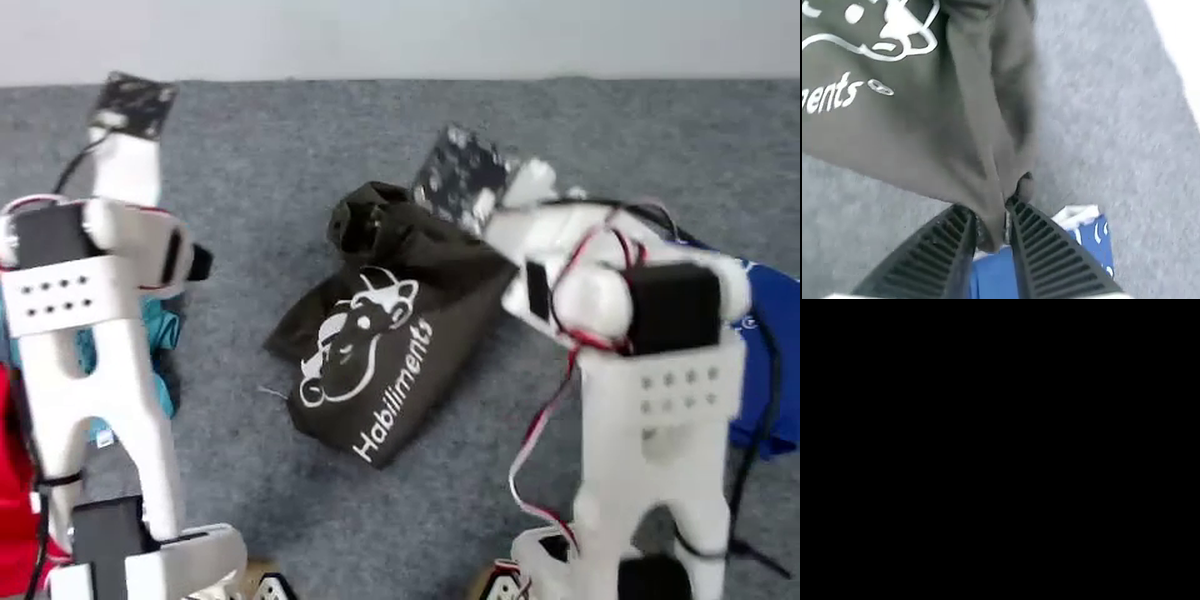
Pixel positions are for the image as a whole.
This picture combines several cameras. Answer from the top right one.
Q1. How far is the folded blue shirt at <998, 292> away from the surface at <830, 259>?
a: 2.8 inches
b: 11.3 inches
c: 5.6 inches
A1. c

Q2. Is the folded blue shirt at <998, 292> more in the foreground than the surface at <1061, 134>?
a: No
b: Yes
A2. b

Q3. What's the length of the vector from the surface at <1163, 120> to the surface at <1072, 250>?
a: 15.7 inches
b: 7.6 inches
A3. a

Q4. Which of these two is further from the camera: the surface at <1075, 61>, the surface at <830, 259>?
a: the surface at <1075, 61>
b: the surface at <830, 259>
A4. a

